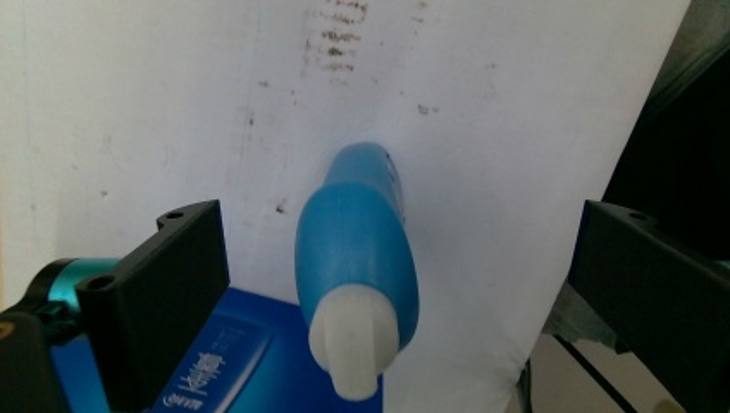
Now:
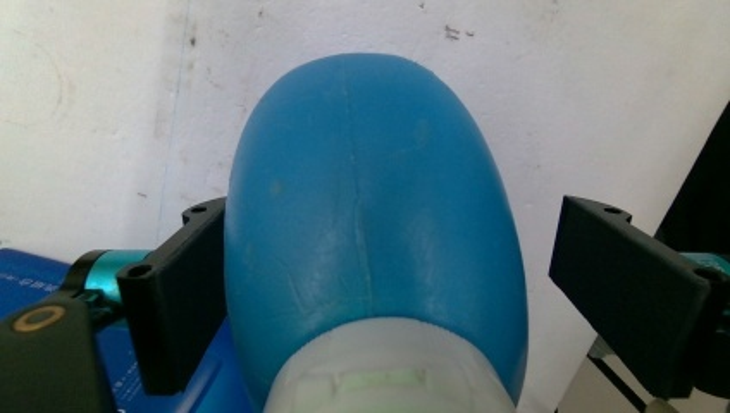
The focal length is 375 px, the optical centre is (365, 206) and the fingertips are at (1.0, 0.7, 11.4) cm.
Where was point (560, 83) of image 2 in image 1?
[500, 139]
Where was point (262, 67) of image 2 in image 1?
[296, 137]
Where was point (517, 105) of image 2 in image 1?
[471, 155]
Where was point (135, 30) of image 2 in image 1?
[214, 116]
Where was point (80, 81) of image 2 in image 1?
[179, 150]
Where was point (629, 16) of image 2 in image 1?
[544, 93]
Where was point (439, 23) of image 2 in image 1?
[414, 104]
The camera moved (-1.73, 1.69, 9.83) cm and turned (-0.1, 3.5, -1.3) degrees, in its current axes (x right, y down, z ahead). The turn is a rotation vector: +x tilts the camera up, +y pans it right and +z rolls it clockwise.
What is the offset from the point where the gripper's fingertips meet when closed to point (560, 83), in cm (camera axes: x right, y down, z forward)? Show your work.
Match in image 1: (500, 139)
Lens distortion: small
With the camera's turn undone = (500, 139) rotated by (0.1, -3.5, 1.3) degrees = (476, 142)
Parallax in x = 476 - 560 = -84 px
Pixels from centre = 476 - 365 = 111 px
Depth = (focal length * move right - pixels from centre * move ahead) / parallax = (375 * (-1.73) - 111 * 9.83) / (-84) = (-648.75 - 1091.13) / (-84) = -1739.88 / (-84) = 20.7 cm
Right of the camera ~ 10.9 cm
Down from the camera ~ -6.9 cm
Offset = (right, down, depth) - fingertips = (10.9, -6.9, 20.7) - (1.0, 0.7, 11.4) = (9.9, -7.6, 9.3) cm
Would the fingertips close on that exact spot? no
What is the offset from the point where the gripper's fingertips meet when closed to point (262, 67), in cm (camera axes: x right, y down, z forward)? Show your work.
Match in image 1: (296, 137)
Lens distortion: small
With the camera's turn undone = (296, 137) rotated by (0.1, -3.5, 1.3) degrees = (274, 134)
Parallax in y = 134 - 67 = 67 px
Pixels from centre = 134 - 206 = -72 px
Depth = (focal length * move down - pixels from centre * move ahead) / parallax = (375 * 1.69 - (-72) * 9.83) / 67 = (633.75 - (-707.76)) / 67 = 1341.51 / 67 = 20.0 cm
Right of the camera = (x - centre x) * depth / focal length = (262 - 365) * 20.0 / 375 = -5.5 cm
Down from the camera = (y - centre y) * depth / focal length = (67 - 206) * 20.0 / 375 = -7.4 cm
Offset = (right, down, depth) - fingertips = (-5.5, -7.4, 20.0) - (1.0, 0.7, 11.4) = (-6.5, -8.1, 8.6) cm
Would the fingertips close on that exact spot? no
